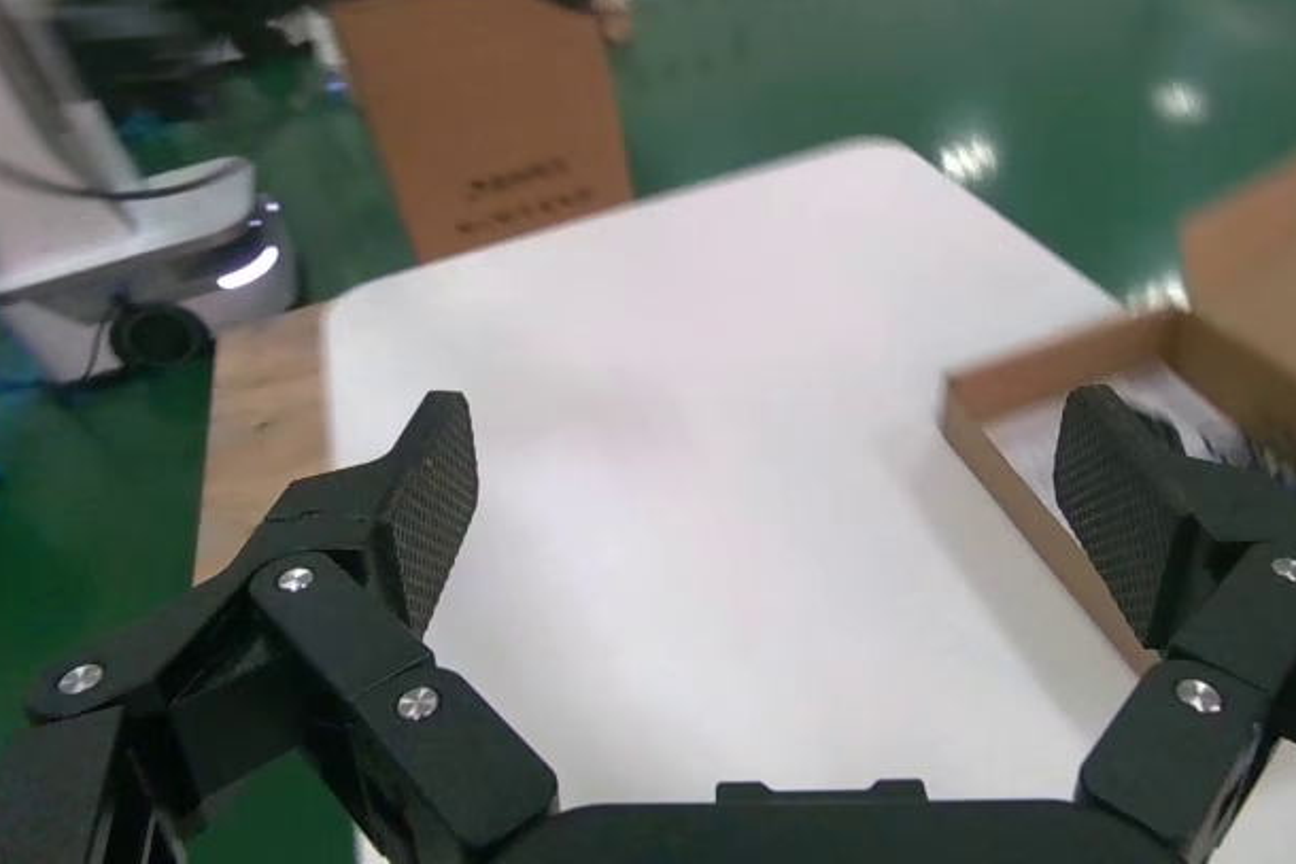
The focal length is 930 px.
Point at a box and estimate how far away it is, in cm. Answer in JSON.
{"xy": [474, 58], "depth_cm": 158.3}
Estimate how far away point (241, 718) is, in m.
0.095
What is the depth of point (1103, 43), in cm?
302.6
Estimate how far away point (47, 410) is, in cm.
243.0
